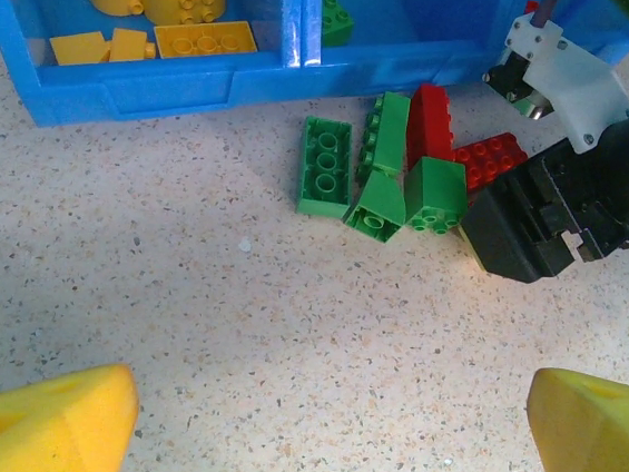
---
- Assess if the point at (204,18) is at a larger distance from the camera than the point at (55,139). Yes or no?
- Yes
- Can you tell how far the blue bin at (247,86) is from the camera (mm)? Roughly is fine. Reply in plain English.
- The image puts the blue bin at (247,86) at a depth of 265 millimeters.
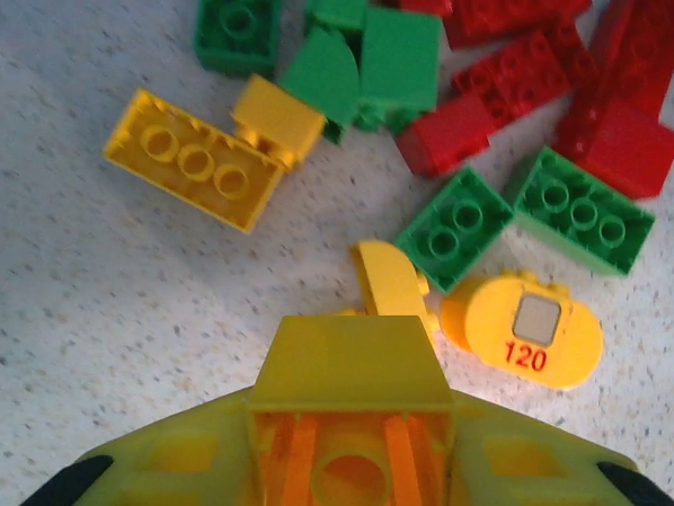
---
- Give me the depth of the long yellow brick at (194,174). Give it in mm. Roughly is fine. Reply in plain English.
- The distance between the lens and the long yellow brick at (194,174) is 177 millimeters.
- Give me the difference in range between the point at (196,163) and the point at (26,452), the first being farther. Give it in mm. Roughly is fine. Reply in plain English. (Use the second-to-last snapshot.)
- The point at (196,163) is more remote from the camera than the point at (26,452) by 222 millimeters.
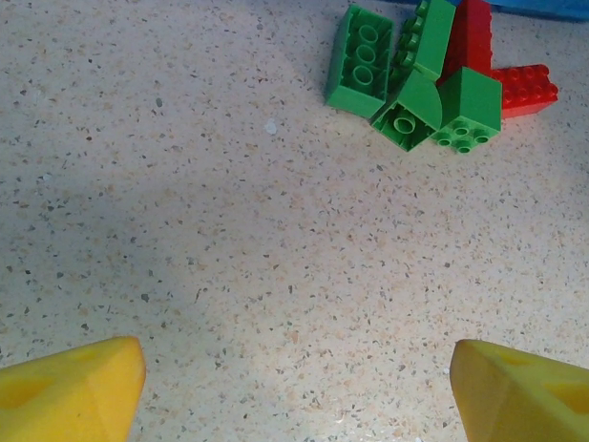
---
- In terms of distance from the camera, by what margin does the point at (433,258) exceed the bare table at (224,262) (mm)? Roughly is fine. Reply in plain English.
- The depth gap between the bare table at (224,262) and the farther point at (433,258) is 39 millimeters.
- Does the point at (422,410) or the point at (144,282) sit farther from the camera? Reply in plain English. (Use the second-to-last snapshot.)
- Measured from the camera, the farther of the point at (422,410) and the point at (144,282) is the point at (144,282).
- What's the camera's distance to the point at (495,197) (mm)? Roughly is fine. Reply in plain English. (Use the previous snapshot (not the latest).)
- The camera sees the point at (495,197) at a depth of 187 millimeters.
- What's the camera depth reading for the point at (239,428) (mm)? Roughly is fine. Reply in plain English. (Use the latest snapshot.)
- Looking through the camera, the point at (239,428) is about 174 millimeters away.
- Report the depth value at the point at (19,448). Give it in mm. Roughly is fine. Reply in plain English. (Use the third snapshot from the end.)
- Along the camera's viewing axis, the point at (19,448) is 62 millimeters out.
